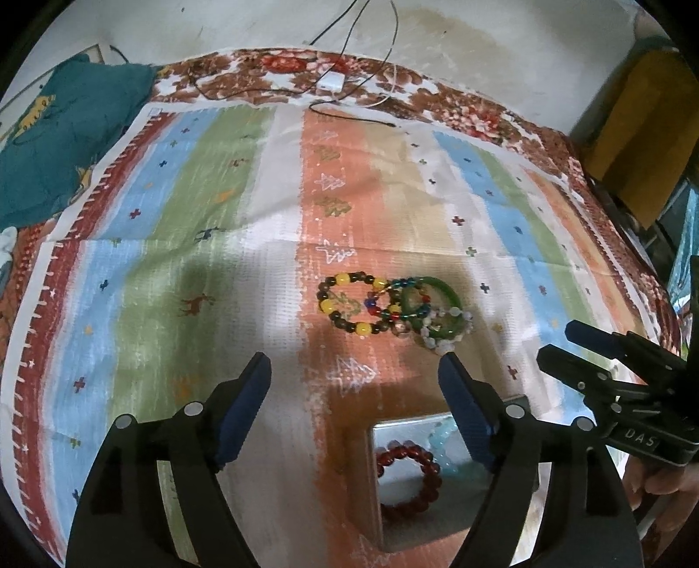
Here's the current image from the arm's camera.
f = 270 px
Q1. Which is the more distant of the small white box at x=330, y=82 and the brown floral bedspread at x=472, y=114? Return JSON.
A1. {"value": "brown floral bedspread"}

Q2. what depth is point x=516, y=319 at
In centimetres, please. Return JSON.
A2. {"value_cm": 30.7}

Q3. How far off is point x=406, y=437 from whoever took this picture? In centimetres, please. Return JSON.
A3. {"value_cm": 20.3}

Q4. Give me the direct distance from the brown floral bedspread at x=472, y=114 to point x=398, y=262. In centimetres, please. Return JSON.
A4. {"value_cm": 74.8}

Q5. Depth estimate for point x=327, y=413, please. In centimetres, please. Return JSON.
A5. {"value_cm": 20.1}

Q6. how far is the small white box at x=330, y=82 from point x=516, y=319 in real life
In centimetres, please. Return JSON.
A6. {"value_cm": 72.2}

